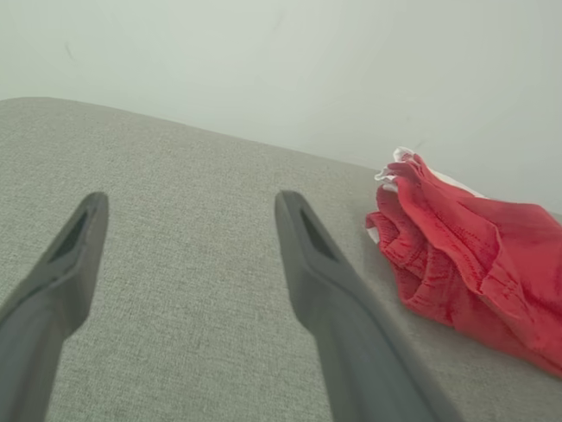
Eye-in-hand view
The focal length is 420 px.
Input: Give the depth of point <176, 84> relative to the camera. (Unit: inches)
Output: 25.5 in
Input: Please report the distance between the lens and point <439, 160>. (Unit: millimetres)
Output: 724 mm
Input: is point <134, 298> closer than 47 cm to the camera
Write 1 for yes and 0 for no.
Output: 1
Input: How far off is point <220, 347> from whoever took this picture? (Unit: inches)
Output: 9.8 in
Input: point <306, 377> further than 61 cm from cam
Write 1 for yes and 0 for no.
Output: 0
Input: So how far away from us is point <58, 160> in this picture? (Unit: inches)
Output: 14.1 in
